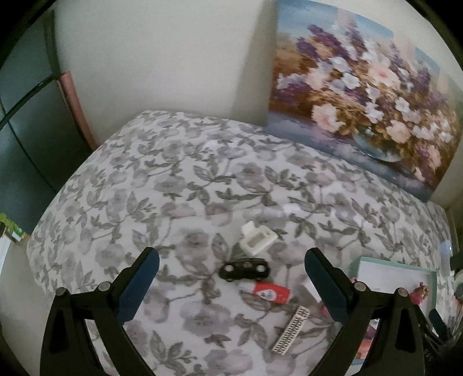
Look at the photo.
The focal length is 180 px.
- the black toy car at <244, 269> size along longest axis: 0.071m.
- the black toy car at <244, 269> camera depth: 0.227m.
